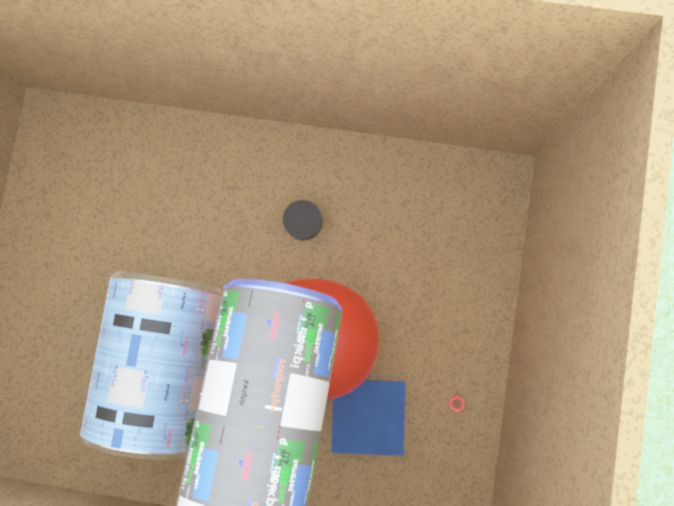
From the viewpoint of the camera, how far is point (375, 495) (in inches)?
18.36

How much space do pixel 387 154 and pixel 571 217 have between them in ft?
0.541

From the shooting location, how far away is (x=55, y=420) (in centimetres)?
48.4

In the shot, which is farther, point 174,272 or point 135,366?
point 174,272

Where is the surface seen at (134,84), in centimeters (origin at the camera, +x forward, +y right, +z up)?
(46.8, -13.9, 11.6)

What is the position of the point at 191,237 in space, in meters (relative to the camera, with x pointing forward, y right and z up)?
(0.494, -0.106, 0.011)

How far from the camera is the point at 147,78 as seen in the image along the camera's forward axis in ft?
1.480

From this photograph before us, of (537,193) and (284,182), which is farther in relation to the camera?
(284,182)

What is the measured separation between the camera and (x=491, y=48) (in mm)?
327

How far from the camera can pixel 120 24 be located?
0.368 metres

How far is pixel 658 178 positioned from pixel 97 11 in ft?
0.929

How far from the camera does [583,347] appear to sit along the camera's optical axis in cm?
31.3

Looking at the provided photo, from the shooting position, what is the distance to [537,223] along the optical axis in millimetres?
446

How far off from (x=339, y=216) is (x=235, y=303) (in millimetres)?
162

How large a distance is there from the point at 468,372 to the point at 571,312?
0.146 m

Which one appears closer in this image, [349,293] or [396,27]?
[396,27]

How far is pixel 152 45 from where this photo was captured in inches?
15.36
